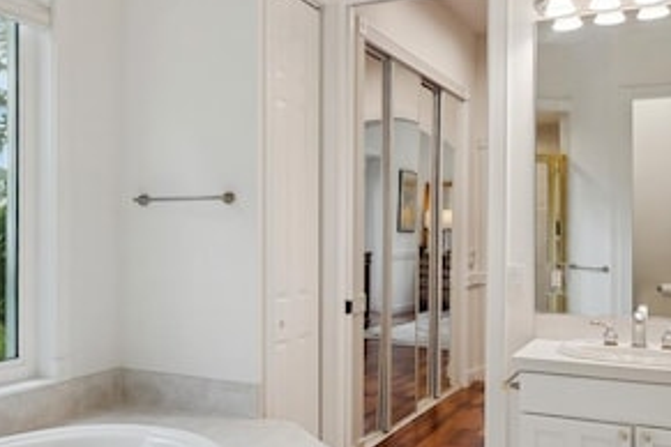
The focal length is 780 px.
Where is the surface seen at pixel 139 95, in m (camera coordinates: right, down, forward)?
(-0.80, -0.52, 3.11)

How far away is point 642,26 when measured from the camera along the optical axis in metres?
3.26

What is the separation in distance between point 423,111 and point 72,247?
2880 millimetres

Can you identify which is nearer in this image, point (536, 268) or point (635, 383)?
point (635, 383)

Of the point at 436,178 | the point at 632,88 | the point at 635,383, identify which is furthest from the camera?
the point at 436,178

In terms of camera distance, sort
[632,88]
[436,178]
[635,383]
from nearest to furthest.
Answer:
[635,383]
[632,88]
[436,178]

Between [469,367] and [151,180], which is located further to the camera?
[469,367]

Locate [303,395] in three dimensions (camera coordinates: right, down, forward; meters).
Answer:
(-0.15, 0.74, 3.39)

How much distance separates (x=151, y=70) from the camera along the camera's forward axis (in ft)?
10.2

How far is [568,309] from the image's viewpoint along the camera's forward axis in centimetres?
336

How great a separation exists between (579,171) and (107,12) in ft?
6.62

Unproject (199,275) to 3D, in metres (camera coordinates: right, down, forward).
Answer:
(-0.54, 0.20, 3.04)

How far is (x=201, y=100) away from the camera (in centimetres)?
302

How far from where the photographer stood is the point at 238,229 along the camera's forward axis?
9.80 feet

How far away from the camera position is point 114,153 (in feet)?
10.2

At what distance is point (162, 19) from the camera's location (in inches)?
121

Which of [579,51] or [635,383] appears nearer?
[635,383]

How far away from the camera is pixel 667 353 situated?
303cm

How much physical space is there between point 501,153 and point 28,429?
7.09ft

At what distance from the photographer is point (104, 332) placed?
3046mm

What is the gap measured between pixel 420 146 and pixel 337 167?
164cm

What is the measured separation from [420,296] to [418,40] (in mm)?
1646

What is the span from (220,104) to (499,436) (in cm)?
180
